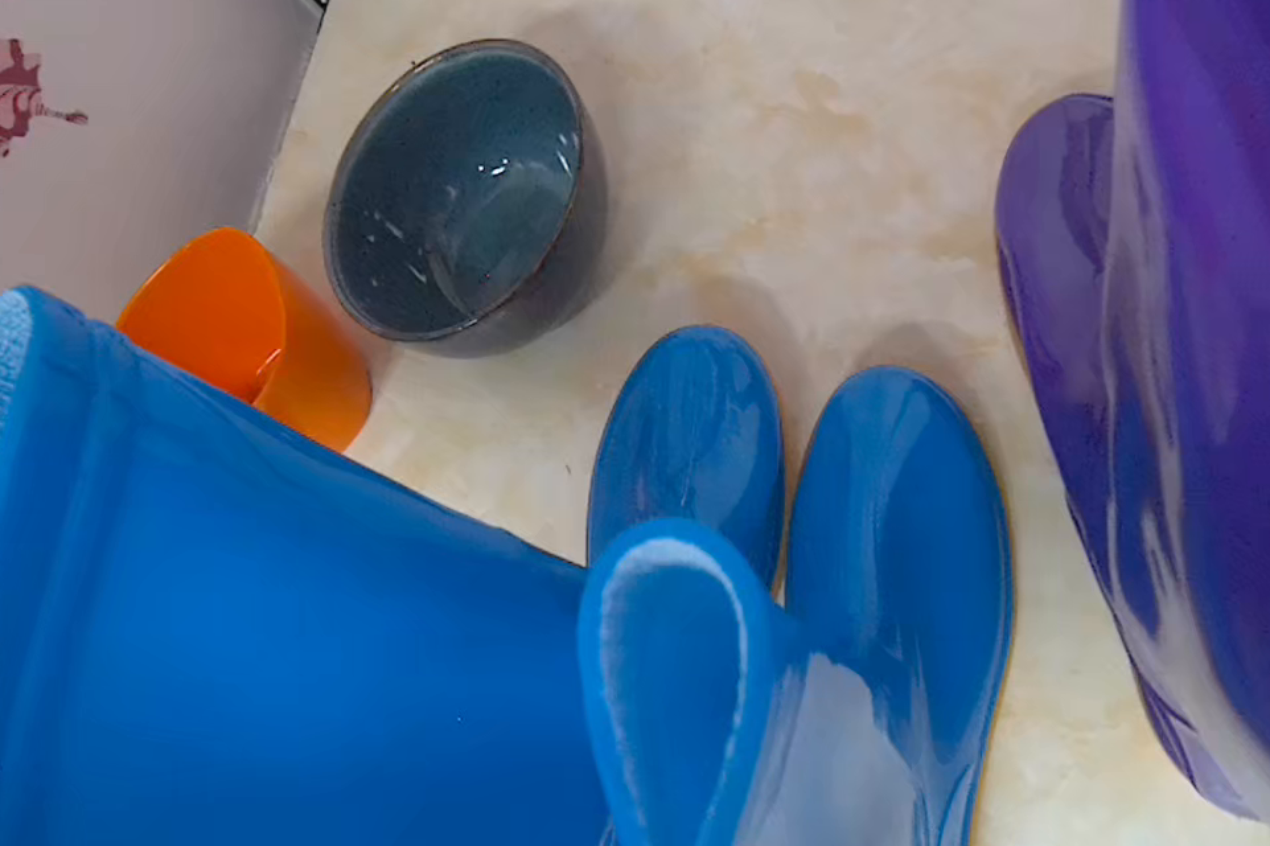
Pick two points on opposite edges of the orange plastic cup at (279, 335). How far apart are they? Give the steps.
Real size ~ 11.7 cm
Edge pixels: (158, 271), (369, 384)
Apparent size = sqrt((369 - 158)**2 + (384 - 271)**2) = 239 px
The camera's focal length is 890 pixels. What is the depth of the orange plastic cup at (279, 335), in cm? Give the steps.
Depth = focal length * real size / apparent size = 890 * 11.7 / 239 = 43.6 cm
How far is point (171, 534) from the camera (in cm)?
16.1
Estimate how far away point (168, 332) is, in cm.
46.7
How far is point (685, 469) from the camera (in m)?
0.347
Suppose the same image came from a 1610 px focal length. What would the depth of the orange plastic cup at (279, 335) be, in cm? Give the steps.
Depth = focal length * real size / apparent size = 1610 * 11.7 / 239 = 78.8 cm
